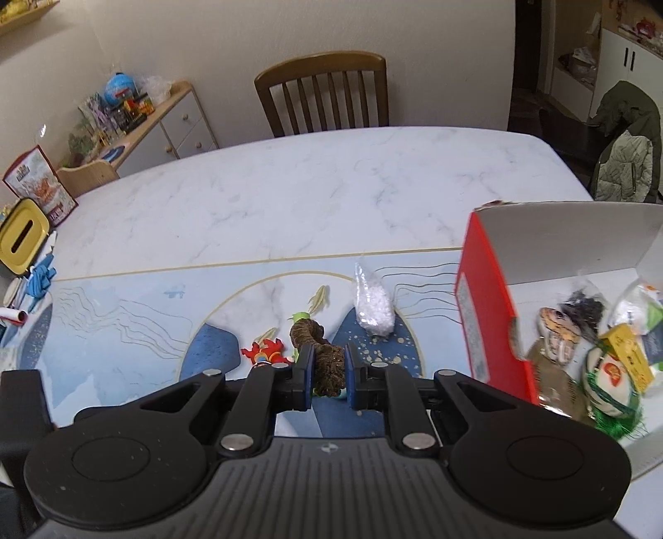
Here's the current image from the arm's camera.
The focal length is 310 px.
measured depth of point 218,221	43 cm
further back: point 323,136 or point 370,18	point 370,18
point 75,388 or point 245,163 nearer camera	point 75,388
point 448,310 observed depth	29 cm
distance from point 370,18 to point 323,136	72 cm
point 310,12 distance to camera	79 cm
